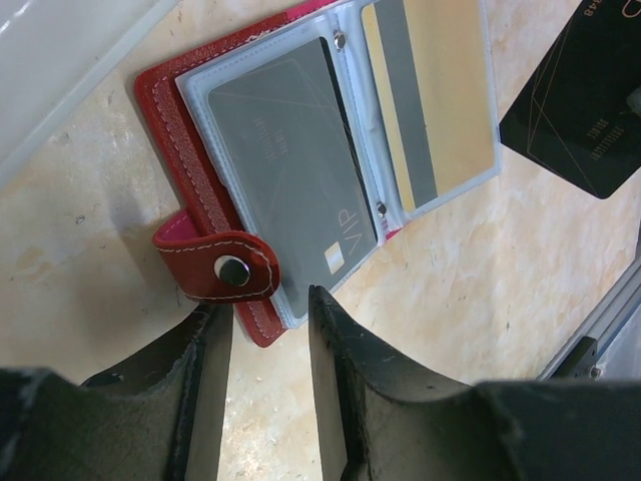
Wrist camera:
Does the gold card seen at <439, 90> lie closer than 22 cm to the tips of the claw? Yes.
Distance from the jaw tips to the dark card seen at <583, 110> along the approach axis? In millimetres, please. 69 mm.
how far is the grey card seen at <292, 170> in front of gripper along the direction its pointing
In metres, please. 0.031 m.
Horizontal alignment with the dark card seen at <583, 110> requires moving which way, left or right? Right.
